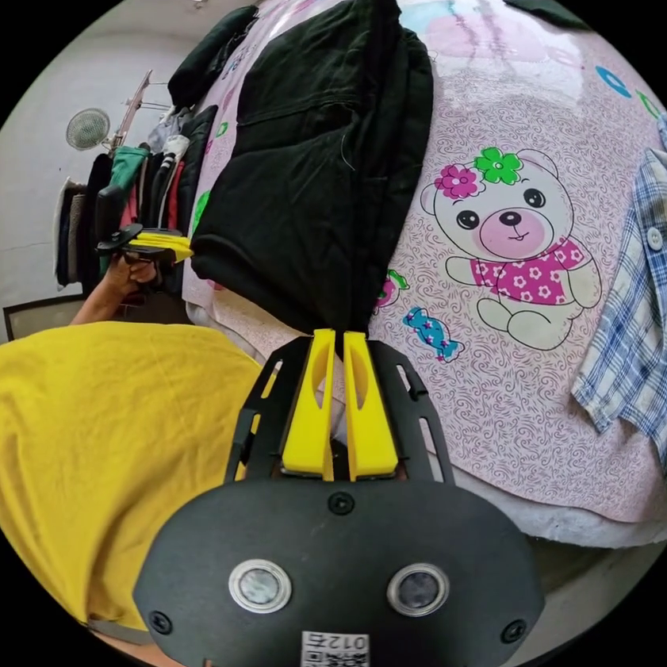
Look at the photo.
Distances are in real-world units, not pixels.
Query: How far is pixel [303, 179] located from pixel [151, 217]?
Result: about 56.1 centimeters
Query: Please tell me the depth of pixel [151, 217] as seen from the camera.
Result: about 42.5 centimeters
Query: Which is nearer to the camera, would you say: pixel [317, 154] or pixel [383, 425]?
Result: pixel [383, 425]
